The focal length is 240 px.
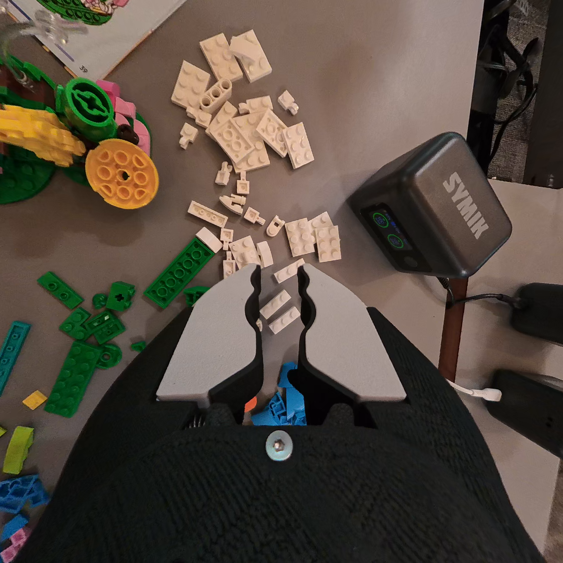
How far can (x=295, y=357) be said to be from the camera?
181 millimetres

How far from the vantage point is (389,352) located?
76 millimetres

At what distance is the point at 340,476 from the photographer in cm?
4.5

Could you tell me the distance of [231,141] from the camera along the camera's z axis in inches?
5.81

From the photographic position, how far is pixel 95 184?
0.118 metres

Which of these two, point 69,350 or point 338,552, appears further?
point 69,350

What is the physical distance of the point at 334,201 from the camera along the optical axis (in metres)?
0.174

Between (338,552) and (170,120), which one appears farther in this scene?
(170,120)

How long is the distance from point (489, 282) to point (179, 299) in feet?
0.859

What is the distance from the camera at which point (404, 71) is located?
6.82 inches

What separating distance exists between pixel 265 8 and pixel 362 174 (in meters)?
0.119

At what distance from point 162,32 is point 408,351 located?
8.35 inches

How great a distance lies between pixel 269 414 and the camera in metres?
0.172

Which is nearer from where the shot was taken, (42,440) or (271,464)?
(271,464)

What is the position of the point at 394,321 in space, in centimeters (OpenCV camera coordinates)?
(9.4, 3.3, 19.6)

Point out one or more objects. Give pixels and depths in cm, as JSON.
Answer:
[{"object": "grey charger block", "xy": [432, 207], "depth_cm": 12.3}]

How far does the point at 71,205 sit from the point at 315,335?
0.528ft

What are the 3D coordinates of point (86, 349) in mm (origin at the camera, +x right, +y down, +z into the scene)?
(-119, 42, 144)
